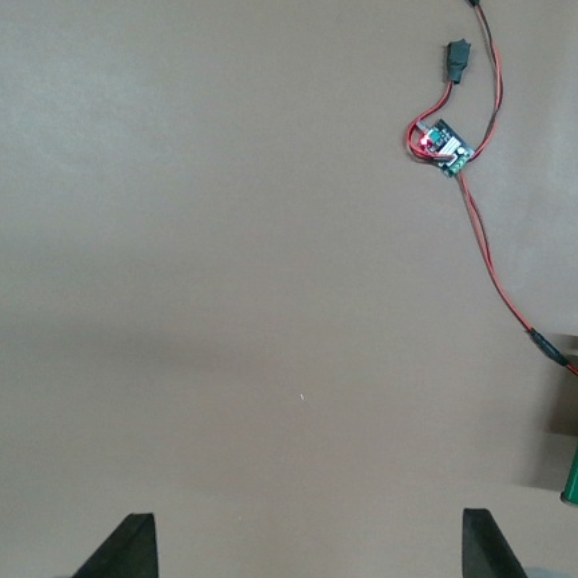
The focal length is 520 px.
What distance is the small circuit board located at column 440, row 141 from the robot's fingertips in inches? 17.7 in
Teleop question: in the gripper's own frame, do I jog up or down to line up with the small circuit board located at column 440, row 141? up
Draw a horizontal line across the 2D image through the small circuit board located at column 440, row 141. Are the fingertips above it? no
